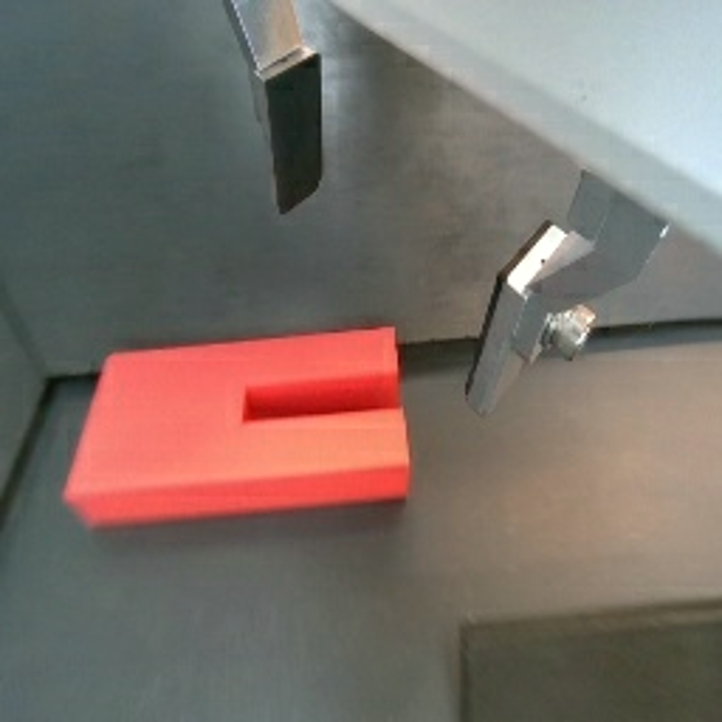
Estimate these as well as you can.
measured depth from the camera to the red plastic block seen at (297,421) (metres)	0.203
